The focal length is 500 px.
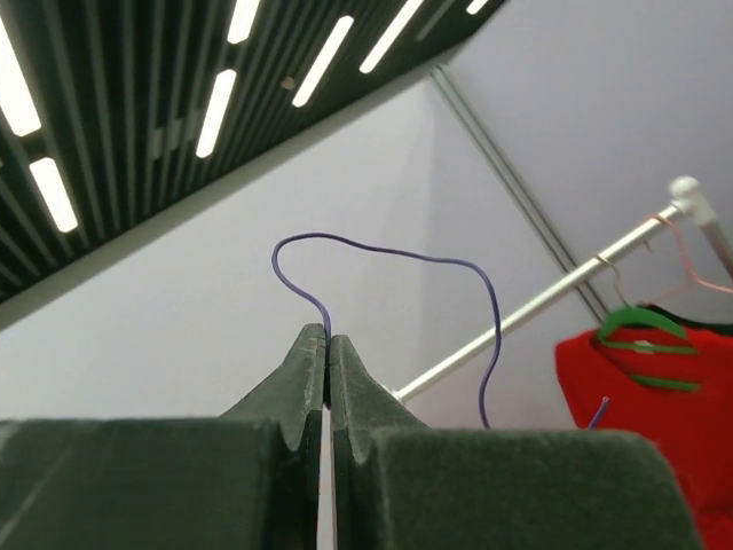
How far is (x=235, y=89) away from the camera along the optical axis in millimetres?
3123

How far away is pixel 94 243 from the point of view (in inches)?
140.39

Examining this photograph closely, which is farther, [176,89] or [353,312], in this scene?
[176,89]

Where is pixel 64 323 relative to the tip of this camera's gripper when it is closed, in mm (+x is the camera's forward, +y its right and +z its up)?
(533, -426, -51)

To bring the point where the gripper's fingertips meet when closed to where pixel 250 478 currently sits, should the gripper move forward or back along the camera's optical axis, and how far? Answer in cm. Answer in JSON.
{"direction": "back", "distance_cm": 11.5}

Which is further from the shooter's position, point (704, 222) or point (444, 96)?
point (444, 96)

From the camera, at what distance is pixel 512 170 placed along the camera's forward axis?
42.03 inches

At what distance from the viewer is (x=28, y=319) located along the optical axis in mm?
659

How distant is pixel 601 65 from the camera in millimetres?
828

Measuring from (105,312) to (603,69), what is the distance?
872mm

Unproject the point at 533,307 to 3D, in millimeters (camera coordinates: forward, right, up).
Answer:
(669, 218, -43)

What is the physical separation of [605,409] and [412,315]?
1.148 feet

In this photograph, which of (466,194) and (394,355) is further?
(466,194)

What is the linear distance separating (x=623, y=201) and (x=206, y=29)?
221.9 centimetres

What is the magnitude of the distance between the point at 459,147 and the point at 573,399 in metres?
0.53

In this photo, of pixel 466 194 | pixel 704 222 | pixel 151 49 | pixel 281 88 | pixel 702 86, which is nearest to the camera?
pixel 704 222

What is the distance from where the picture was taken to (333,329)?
0.86 m

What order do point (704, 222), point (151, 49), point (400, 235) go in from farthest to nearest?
point (151, 49), point (400, 235), point (704, 222)

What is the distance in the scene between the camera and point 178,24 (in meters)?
2.24

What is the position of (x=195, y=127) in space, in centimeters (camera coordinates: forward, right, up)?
(314.6, -111.8, 95.7)

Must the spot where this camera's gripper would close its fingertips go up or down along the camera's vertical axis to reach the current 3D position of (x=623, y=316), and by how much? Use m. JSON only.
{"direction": "down", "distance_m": 0.036}

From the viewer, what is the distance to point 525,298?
40.96 inches

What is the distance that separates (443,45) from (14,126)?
3.83m

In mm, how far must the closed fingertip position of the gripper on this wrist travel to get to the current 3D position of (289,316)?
691

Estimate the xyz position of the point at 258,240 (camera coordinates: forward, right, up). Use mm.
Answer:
(829, -185, 59)

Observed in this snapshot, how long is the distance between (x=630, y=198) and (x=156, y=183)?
10.709ft

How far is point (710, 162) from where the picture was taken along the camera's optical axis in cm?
79.8
